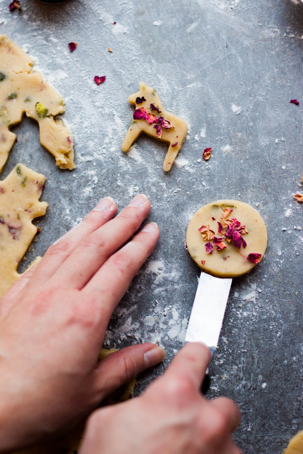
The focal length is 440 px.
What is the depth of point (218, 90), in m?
0.364
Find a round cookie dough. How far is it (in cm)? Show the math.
Position in the image: (231, 253)
Edges: (192, 258), (261, 218)
Apparent size = √((261 − 192)² + (258 − 218)²) = 80 px
True size ≈ 6.0 cm
Distance = focal length × true size / apparent size = 440 × 6.0 / 80 = 33.0 cm
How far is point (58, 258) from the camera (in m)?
0.302
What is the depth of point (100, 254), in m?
0.293
